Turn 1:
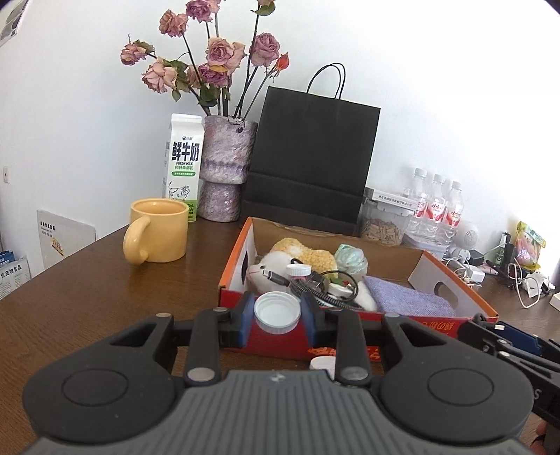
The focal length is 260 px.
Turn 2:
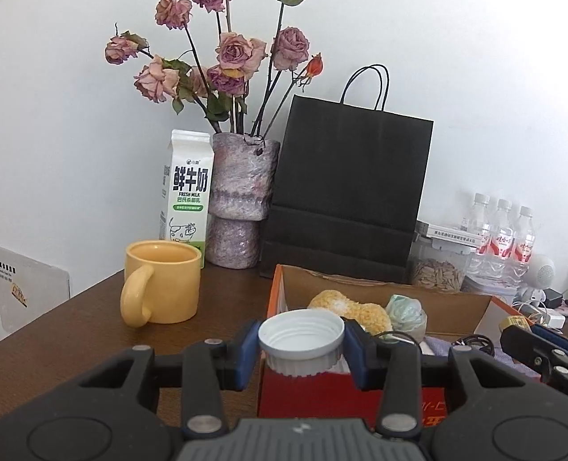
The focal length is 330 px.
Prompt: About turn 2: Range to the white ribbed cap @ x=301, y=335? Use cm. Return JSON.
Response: {"result_cm": 13.1}

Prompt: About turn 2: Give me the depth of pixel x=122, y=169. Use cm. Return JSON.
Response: {"result_cm": 71.5}

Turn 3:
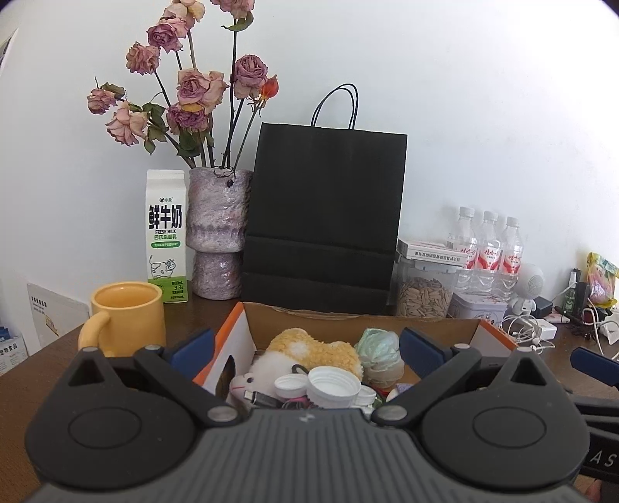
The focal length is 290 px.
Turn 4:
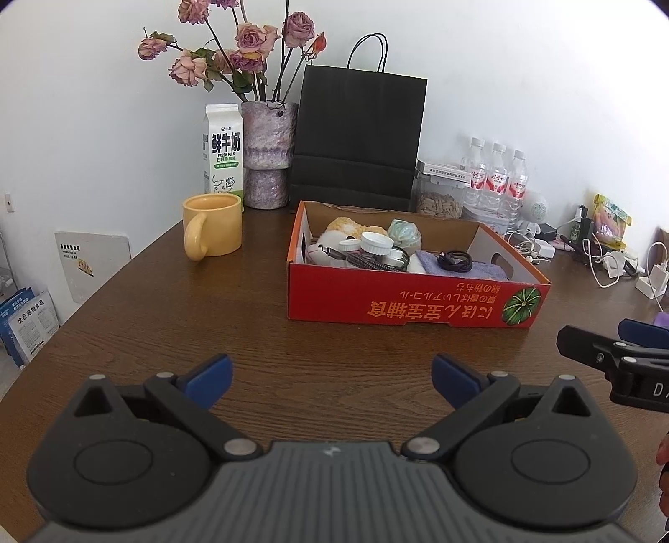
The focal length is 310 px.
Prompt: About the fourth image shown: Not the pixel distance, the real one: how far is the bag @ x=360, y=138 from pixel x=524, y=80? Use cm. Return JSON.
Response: {"result_cm": 48.9}

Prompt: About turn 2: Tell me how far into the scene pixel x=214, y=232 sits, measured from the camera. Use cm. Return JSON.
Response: {"result_cm": 60.5}

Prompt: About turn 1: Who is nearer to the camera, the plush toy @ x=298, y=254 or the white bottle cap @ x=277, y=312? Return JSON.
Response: {"result": "white bottle cap"}

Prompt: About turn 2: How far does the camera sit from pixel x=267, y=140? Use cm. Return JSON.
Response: {"result_cm": 56.5}

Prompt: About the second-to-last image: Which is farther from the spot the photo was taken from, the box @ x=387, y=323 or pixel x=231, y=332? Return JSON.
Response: {"result": "box @ x=387, y=323"}

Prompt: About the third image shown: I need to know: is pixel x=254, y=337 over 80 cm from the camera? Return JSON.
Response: {"result": false}

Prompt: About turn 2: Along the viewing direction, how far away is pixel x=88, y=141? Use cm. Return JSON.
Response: {"result_cm": 71.6}

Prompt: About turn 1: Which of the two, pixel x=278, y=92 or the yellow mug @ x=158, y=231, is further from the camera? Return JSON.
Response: {"result": "pixel x=278, y=92"}

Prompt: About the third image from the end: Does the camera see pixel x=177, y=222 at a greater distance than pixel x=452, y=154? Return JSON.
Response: {"result": false}

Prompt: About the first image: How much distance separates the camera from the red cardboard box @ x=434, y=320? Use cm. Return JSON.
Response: {"result_cm": 21.5}

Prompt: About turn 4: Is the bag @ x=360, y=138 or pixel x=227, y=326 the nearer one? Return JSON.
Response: {"result": "pixel x=227, y=326"}

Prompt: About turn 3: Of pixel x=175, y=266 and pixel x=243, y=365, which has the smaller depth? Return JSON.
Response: {"result": "pixel x=243, y=365"}

